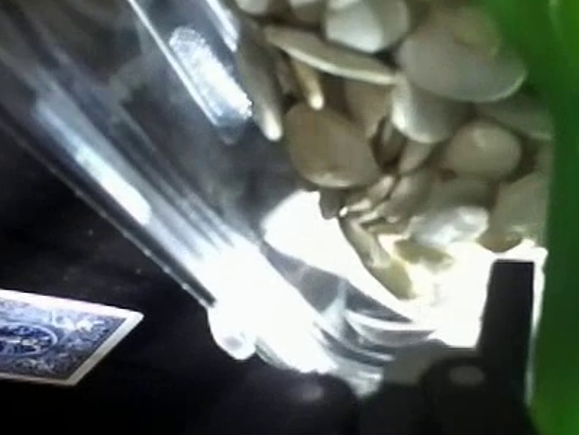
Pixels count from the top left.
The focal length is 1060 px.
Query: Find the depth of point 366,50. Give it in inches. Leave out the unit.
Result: 6.3
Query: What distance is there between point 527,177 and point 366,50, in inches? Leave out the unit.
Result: 1.6
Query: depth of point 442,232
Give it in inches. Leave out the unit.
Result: 7.3
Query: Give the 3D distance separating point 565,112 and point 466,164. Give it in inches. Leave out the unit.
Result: 1.3
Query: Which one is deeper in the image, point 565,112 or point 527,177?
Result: point 527,177
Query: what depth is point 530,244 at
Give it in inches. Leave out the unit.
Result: 7.5
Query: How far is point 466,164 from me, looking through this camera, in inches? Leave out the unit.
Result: 7.0
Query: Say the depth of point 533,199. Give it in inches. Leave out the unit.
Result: 7.1
